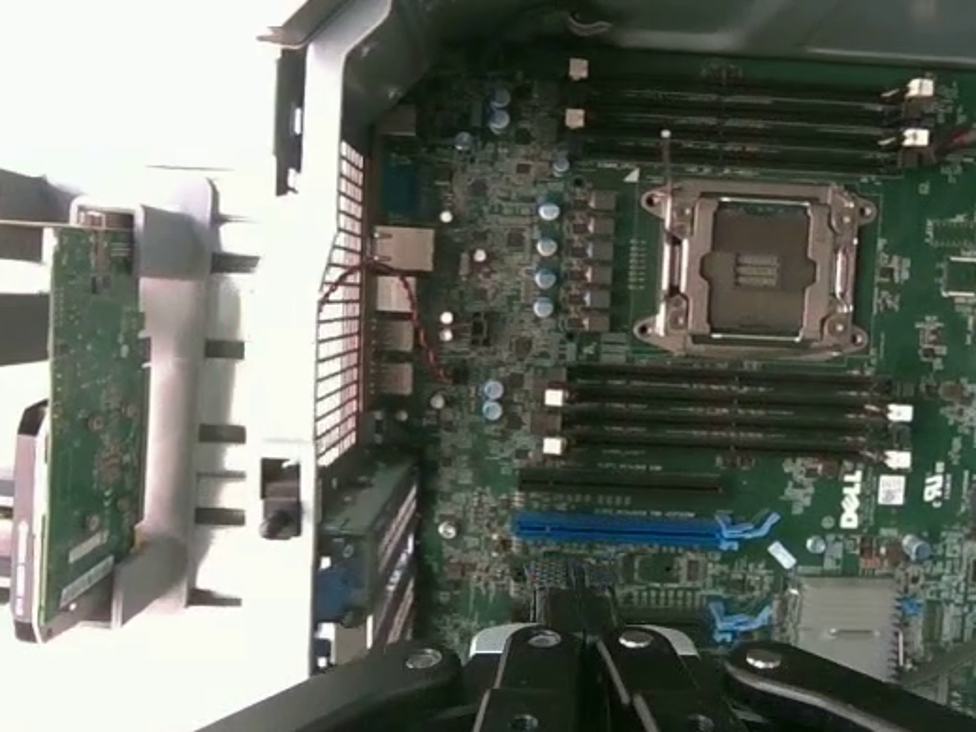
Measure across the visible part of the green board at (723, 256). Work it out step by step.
Actual size ≈ 24.0 cm
Edges: (706, 604), (734, 63)
Apparent size = √((734 - 706)² + (604 - 63)²) = 542 px
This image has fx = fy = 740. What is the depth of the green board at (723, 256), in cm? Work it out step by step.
Distance from the camera = focal length × actual size / apparent size = 740 × 24.0 / 542 = 32.8 cm
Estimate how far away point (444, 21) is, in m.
0.29
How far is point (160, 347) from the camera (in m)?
0.34
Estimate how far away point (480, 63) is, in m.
0.32
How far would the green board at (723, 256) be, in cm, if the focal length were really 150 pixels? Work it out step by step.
Distance from the camera = focal length × actual size / apparent size = 150 × 24.0 / 542 = 6.6 cm
